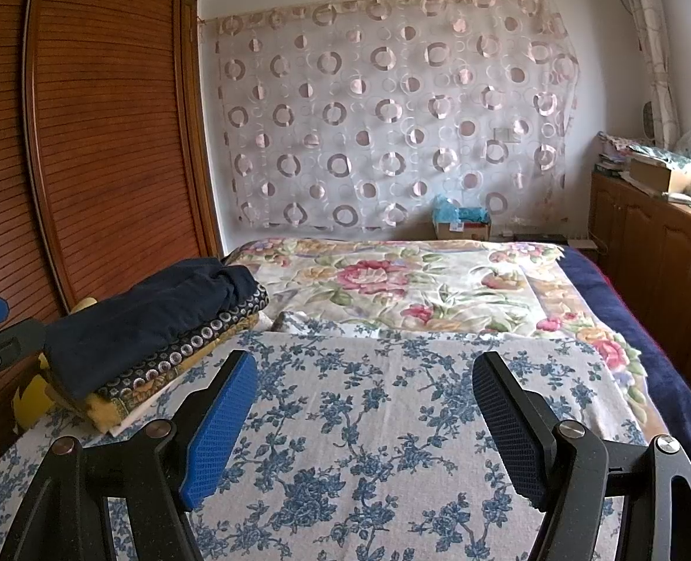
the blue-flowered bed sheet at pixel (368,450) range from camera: 287 millimeters
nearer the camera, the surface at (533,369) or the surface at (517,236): the surface at (533,369)
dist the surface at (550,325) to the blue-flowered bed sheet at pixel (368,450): 770 millimeters
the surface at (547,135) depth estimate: 1701 millimeters
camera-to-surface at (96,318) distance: 403 millimeters
